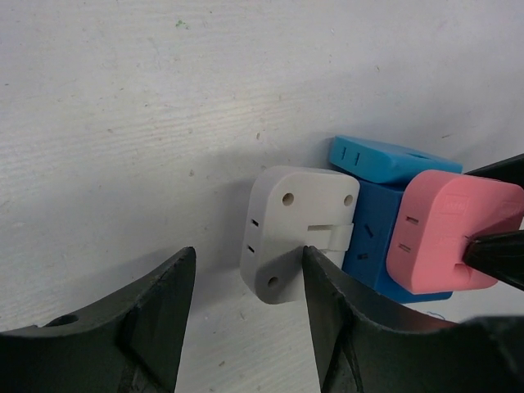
> Along the approach axis only, how far from the fingertips to the white plug in meters? Leave out the unit.
0.010
> Along the approach axis only, how far from the fingertips to the blue socket block in meters? Leave out the unit.
0.006
> What side-to-side motion aligns the claw with the white plug in meters?
right 0.023
